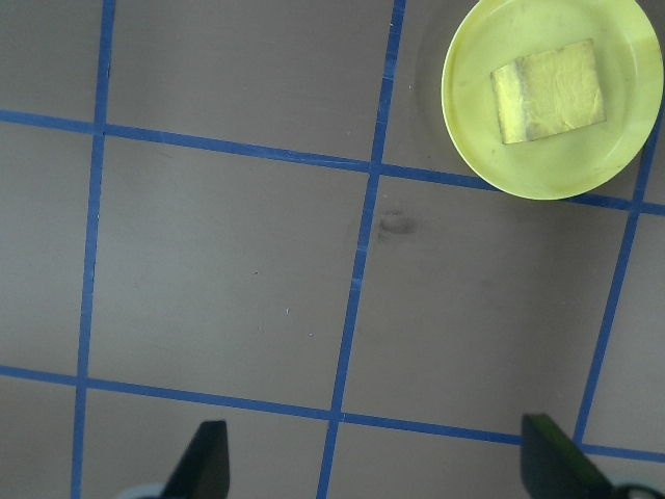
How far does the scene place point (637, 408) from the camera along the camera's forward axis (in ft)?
1.519

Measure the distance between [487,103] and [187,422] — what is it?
0.405 m

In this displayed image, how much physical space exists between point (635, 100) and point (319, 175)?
0.907 ft

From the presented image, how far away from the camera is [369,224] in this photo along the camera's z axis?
1.417 ft

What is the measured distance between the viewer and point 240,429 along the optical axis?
18.35 inches

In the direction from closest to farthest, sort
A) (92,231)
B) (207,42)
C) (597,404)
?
(207,42) < (92,231) < (597,404)

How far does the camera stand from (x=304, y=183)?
0.425 m

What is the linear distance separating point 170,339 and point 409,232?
244 mm

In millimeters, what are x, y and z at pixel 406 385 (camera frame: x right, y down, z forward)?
(67, 130, 459)

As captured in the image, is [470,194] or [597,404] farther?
[597,404]

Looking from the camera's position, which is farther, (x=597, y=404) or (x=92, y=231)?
(x=597, y=404)

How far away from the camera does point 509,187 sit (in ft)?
1.343

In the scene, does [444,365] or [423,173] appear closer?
[423,173]

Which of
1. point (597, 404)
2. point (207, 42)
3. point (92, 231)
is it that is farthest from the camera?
point (597, 404)

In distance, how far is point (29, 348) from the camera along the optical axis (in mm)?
452

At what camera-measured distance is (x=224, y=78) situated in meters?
0.410

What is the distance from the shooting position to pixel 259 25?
40.3 cm

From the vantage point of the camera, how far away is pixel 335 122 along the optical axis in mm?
416

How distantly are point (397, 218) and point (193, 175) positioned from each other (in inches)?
7.28

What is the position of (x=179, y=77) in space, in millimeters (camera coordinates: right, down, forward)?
(-134, -147, 410)

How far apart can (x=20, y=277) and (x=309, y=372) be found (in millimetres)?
281

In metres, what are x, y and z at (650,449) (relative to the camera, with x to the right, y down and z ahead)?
(0.311, 0.198, 0.471)

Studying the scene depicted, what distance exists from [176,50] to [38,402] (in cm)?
35.5
